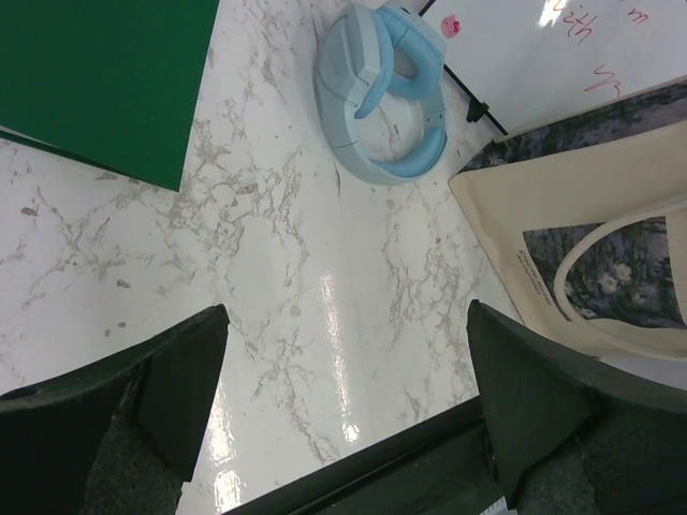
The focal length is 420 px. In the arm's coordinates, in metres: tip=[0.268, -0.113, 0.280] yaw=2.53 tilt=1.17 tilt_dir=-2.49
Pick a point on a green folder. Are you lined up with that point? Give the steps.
Green folder: pixel (101, 75)
Where the gripper would land if lowered straight down: (167, 329)
Error right in the picture: about -0.073 m
Error up in the picture: about 0.202 m
Picture right, in the arm's axes = (cos(yaw), sin(yaw)) = (cos(2.53), sin(2.53)) = (-0.819, 0.574)
Picture up, in the arm's axes = (-sin(yaw), cos(yaw)) = (-0.574, -0.819)
Move = error right * picture right + error up * picture up = -0.073 * (-0.819, 0.574) + 0.202 * (-0.574, -0.819) = (-0.056, -0.207) m
Target = tip + move = (0.268, -0.113) + (-0.056, -0.207) = (0.212, -0.320) m
Length of the move = sqrt((-0.056)^2 + (-0.207)^2) = 0.214 m
Lined up (within 0.02 m)? 0.214 >= 0.02, so no
